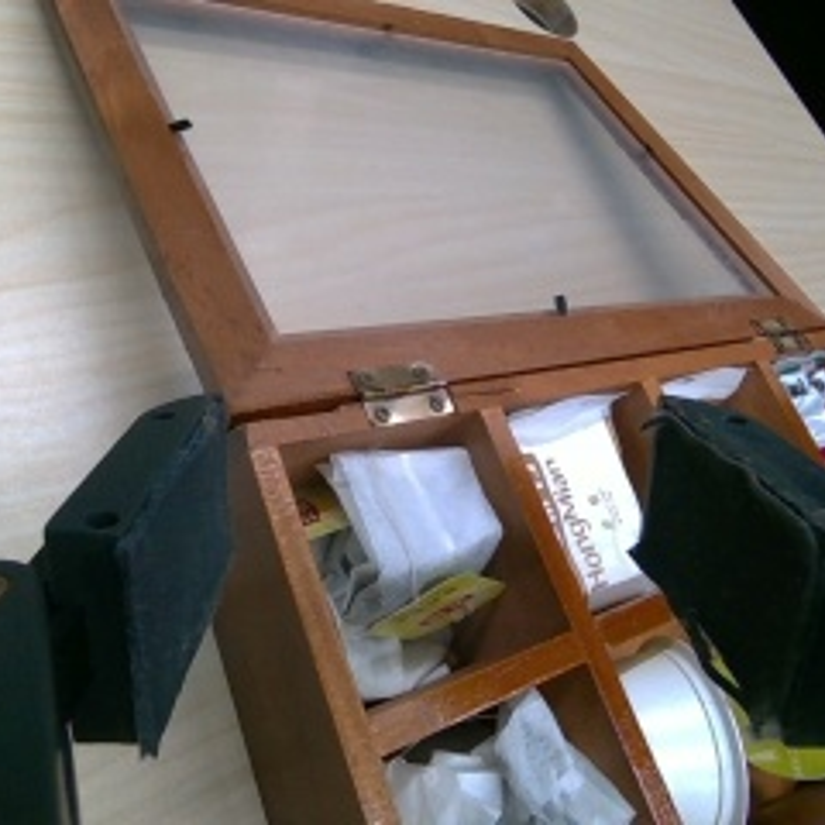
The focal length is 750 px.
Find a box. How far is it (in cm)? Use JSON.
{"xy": [445, 249], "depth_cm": 28.4}
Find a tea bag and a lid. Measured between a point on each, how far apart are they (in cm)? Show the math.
Tea bag: at (421, 537), depth ≈ 16.5 cm
Lid: at (410, 194), depth ≈ 28.9 cm
Offset in the image plane ≈ 11.2 cm
Depth offset = 28.9 - 16.5 = 12.4 cm
Distance = √(offset in the image plane² + depth offset²) = √(11.2² + 12.4²) = 16.7 cm
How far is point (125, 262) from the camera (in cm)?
21.7
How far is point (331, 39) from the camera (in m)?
0.311
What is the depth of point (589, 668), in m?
0.166
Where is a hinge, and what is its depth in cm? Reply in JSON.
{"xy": [400, 386], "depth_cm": 17.8}
